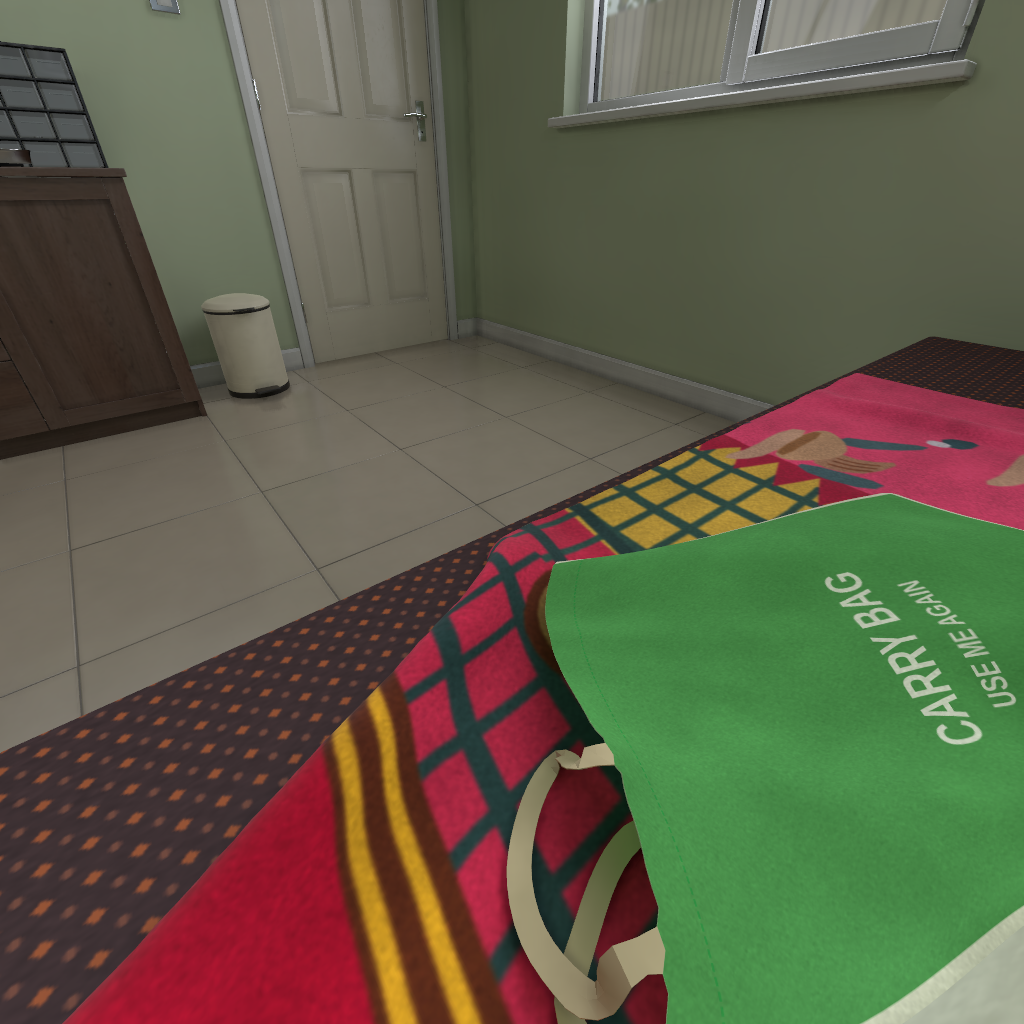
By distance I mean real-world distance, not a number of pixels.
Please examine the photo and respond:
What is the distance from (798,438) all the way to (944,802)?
60.0 cm

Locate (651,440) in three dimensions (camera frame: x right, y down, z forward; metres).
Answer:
(0.489, -0.251, 1.752)

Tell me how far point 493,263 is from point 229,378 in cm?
146.0

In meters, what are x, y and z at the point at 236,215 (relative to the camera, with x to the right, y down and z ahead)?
(-1.135, -1.221, 2.058)

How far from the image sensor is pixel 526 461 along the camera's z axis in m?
1.622

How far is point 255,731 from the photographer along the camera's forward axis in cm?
34.8

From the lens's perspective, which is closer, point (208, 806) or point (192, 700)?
point (208, 806)

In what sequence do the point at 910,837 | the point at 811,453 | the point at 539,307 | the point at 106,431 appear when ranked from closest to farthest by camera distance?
the point at 910,837
the point at 811,453
the point at 106,431
the point at 539,307

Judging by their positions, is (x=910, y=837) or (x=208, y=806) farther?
(x=208, y=806)

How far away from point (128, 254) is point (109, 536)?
97.2 centimetres

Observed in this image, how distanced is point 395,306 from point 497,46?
118.5cm

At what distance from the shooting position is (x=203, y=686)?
14.96 inches

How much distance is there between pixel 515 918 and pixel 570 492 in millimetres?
1252

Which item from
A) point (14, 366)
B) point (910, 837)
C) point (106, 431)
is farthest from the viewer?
point (106, 431)

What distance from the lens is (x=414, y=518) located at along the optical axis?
1346mm

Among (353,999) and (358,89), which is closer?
(353,999)

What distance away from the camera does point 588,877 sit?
27.1 centimetres

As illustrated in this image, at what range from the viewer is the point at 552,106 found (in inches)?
81.03

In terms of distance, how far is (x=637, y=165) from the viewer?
185.5 centimetres

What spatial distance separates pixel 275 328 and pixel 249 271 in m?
0.249

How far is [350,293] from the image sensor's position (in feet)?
8.108

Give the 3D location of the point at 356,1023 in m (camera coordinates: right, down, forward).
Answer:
(-0.068, 0.225, 0.219)

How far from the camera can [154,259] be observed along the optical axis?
6.423 feet
